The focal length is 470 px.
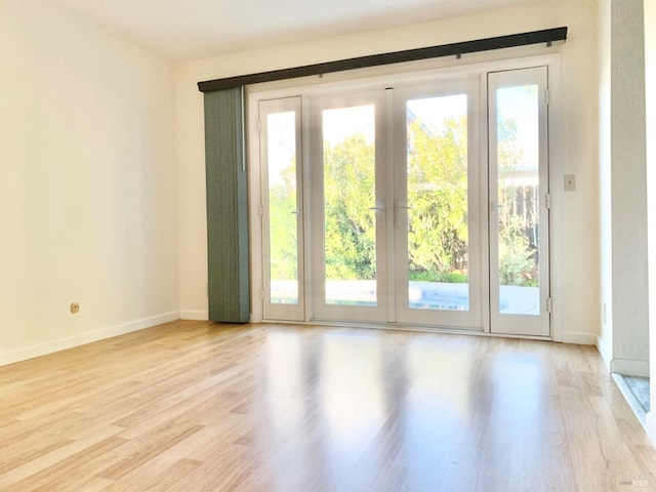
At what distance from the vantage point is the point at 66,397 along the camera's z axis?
2.46 metres

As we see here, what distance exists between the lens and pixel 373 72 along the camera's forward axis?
13.3 feet

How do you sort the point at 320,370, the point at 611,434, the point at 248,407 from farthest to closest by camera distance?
the point at 320,370
the point at 248,407
the point at 611,434

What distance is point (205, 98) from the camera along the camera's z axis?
179 inches

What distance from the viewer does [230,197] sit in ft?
14.6

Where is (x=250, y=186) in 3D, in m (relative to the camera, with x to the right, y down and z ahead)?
(-0.75, -0.58, 4.54)

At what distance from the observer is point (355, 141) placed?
4180mm

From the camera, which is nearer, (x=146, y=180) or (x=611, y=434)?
(x=611, y=434)

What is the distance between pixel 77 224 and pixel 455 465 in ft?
10.9

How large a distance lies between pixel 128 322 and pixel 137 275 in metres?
0.43

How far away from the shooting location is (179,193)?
4.79 m

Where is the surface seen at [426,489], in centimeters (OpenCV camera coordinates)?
(32, 78, 150)

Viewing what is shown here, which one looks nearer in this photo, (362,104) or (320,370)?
(320,370)

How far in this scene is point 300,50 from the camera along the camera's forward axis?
4285 millimetres

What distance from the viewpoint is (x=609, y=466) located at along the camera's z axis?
1.63 meters

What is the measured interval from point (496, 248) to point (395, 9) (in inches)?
79.9

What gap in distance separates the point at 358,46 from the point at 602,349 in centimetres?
305

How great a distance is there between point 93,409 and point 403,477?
1557mm

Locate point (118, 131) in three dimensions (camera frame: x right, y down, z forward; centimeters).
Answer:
(-184, -100, 411)

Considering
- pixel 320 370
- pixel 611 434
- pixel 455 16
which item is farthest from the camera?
pixel 455 16

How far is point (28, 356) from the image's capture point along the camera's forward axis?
10.7 feet

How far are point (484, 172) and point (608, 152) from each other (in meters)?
0.97

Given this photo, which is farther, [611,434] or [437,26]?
[437,26]
